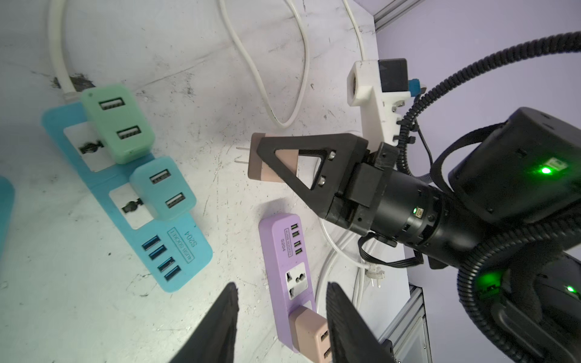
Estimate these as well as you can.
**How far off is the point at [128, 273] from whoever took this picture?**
Around 18 cm.

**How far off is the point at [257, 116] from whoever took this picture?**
Around 29 cm.

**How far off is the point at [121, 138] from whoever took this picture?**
Around 13 cm.

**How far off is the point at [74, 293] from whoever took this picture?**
Around 16 cm.

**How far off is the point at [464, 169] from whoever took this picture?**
Around 15 cm.

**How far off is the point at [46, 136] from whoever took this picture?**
Around 16 cm.

